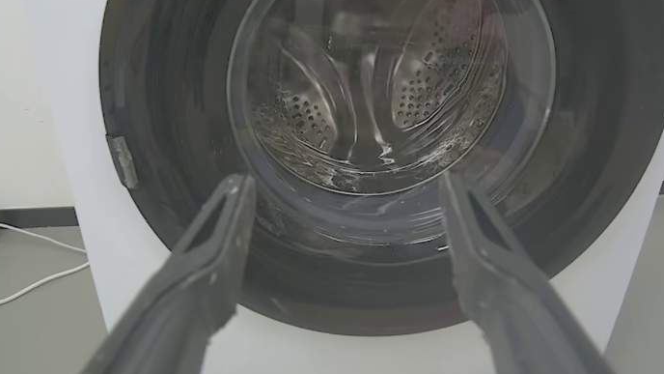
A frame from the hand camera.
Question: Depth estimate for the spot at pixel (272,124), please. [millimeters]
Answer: Approximately 475 mm.

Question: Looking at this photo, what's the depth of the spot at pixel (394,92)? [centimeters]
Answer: Approximately 48.5 cm.

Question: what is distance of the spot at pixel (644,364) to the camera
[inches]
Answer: Approximately 30.1 in.

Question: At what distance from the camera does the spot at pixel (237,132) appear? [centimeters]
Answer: Approximately 45.3 cm.

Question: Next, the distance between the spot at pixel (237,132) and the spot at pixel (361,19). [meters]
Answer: Approximately 0.157 m.

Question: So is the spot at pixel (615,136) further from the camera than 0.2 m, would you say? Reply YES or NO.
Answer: YES.

